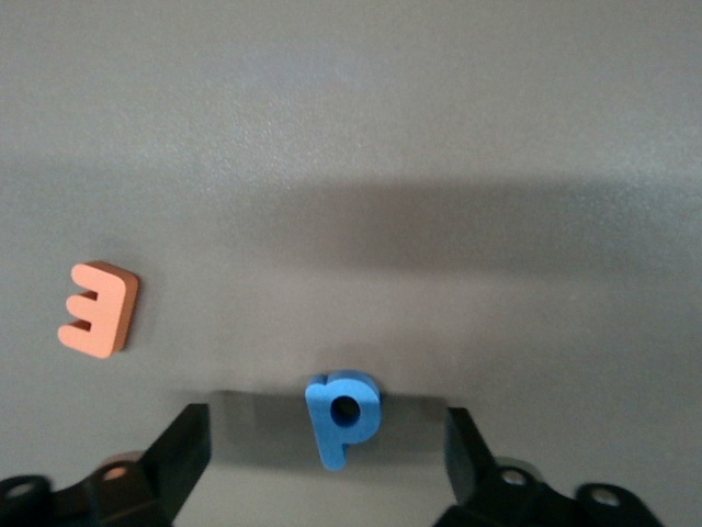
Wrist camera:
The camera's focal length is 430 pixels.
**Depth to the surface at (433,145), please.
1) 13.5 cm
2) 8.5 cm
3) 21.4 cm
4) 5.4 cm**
1) 13.5 cm

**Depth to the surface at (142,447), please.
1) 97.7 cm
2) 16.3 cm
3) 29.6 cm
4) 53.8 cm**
2) 16.3 cm

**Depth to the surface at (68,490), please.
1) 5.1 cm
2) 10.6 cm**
2) 10.6 cm

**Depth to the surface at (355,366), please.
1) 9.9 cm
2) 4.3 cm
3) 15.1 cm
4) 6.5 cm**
3) 15.1 cm

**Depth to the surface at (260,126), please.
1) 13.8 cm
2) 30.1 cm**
1) 13.8 cm

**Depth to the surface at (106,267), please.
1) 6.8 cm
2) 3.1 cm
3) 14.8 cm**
3) 14.8 cm

